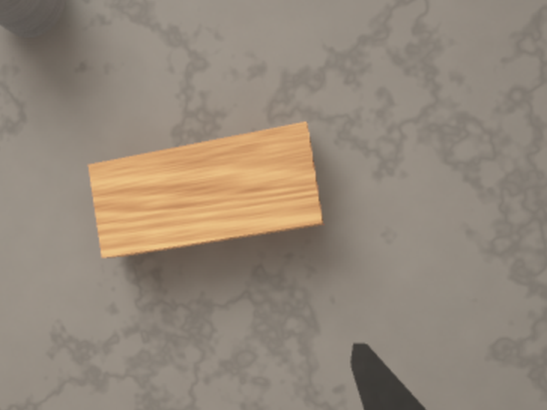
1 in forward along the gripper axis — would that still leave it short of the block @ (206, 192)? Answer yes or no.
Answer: Yes
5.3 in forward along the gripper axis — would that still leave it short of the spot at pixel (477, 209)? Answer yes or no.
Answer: No
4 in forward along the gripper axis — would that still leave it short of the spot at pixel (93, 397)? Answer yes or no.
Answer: No
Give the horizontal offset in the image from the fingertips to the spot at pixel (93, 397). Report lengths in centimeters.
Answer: Left 4 cm
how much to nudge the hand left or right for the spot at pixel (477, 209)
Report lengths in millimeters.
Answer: Right 102 mm
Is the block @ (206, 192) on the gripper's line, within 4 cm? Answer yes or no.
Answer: Yes
